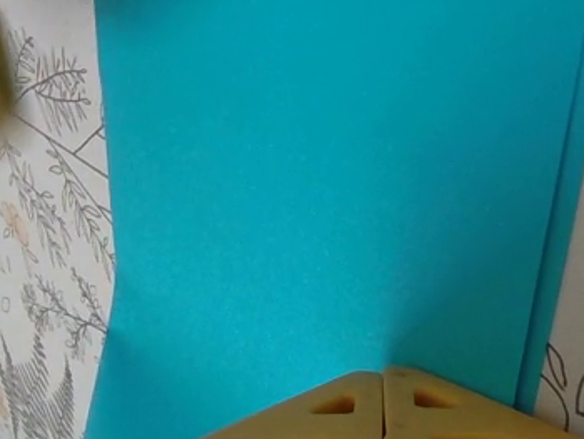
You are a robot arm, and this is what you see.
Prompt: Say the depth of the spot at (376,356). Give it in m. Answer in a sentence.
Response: Measured from the camera, the spot at (376,356) is 0.093 m away.

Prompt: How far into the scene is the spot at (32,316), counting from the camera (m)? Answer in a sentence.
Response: From the viewpoint of this photo, the spot at (32,316) is 0.228 m away.

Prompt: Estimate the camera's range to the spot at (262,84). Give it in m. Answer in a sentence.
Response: The distance between the lens and the spot at (262,84) is 0.095 m.

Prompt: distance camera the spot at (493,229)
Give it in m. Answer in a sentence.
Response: The camera sees the spot at (493,229) at a depth of 0.072 m.

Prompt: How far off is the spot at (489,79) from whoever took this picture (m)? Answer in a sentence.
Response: The distance between the camera and the spot at (489,79) comes out to 0.066 m.

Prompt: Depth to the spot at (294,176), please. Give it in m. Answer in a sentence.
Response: The spot at (294,176) lies at roughly 0.096 m from the camera.

